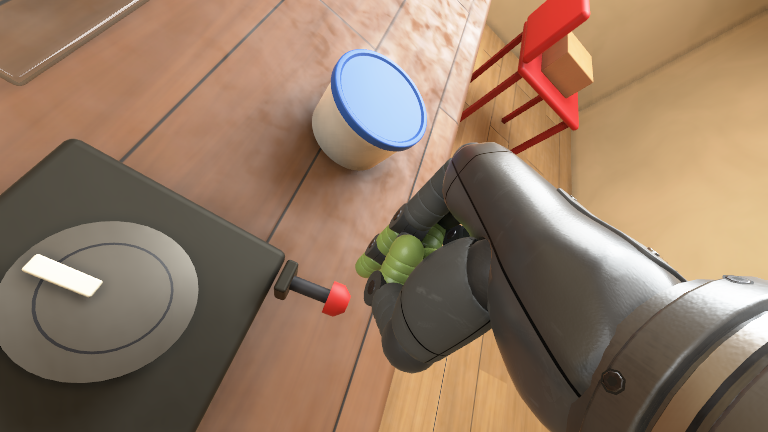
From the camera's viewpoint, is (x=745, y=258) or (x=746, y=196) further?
(x=746, y=196)

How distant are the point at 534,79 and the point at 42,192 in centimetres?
165.4

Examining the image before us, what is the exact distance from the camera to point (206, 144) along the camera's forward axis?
0.936ft

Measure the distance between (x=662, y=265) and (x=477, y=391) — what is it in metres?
1.462

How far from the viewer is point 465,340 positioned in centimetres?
10.5

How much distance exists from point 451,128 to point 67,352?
18.42 inches

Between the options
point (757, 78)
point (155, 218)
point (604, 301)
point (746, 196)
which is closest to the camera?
point (604, 301)

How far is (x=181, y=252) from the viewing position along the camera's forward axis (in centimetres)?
17.4

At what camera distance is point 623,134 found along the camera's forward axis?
230.2 centimetres

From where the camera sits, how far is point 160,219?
7.73 inches

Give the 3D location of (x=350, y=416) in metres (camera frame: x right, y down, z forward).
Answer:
(-0.028, 0.170, 0.282)

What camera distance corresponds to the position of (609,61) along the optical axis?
95.63 inches

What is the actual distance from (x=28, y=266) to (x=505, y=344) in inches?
7.25

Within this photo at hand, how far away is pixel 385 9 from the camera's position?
498 millimetres

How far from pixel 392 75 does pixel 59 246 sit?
0.295 metres

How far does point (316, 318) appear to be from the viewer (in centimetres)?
29.2

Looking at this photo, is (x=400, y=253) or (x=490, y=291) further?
(x=400, y=253)

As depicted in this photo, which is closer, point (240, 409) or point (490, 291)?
point (490, 291)

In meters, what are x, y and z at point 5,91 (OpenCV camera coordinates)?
(-0.251, -0.083, 0.221)

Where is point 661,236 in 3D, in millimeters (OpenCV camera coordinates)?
(1455, 107, 1749)

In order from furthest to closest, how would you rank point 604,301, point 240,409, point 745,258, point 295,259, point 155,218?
point 745,258
point 295,259
point 240,409
point 155,218
point 604,301

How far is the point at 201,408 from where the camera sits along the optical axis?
180mm
